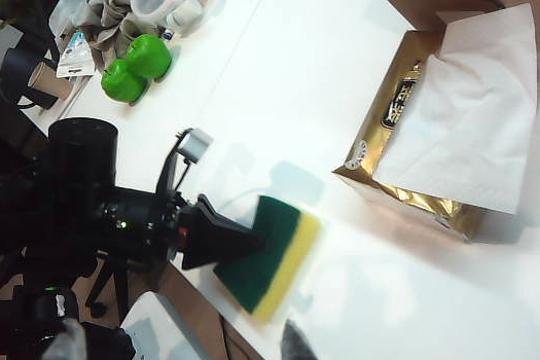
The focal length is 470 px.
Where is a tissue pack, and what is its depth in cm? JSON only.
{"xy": [456, 217], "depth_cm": 30.3}
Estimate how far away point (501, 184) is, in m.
0.29
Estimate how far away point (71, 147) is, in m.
0.40
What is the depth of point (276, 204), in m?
0.47
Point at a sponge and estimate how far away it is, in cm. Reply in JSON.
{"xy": [259, 277], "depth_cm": 46.3}
